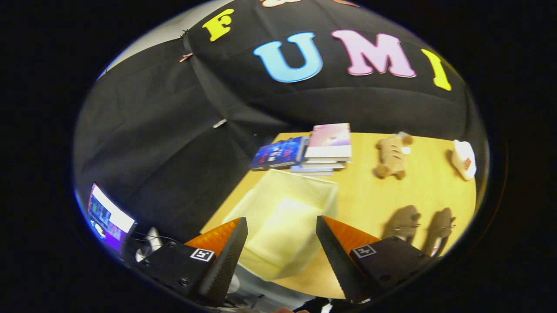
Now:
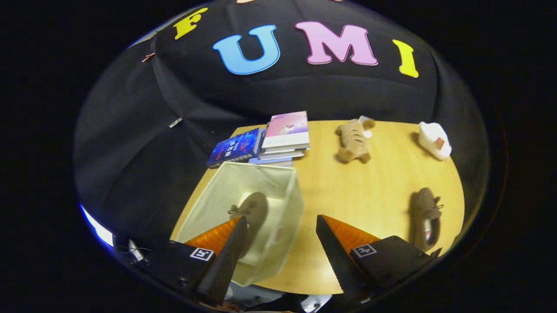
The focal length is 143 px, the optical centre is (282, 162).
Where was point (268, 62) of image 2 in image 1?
[311, 71]
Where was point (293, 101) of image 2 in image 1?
[336, 112]
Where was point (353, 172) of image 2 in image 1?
[388, 188]
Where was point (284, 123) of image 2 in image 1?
[327, 134]
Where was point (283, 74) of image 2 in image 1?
[326, 84]
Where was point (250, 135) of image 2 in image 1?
[293, 143]
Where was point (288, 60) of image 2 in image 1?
[330, 70]
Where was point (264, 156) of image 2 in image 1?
[306, 165]
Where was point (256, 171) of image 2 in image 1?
[300, 181]
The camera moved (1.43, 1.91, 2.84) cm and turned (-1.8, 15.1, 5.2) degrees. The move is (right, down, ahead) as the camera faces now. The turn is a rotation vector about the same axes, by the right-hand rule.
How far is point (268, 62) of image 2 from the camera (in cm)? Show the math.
Same point in image 1: (311, 71)
Lens distortion: too large to triangulate
Depth ≈ 50.8 cm
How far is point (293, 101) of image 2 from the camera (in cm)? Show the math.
Same point in image 1: (336, 112)
Lens distortion: too large to triangulate
Depth ≈ 67.9 cm
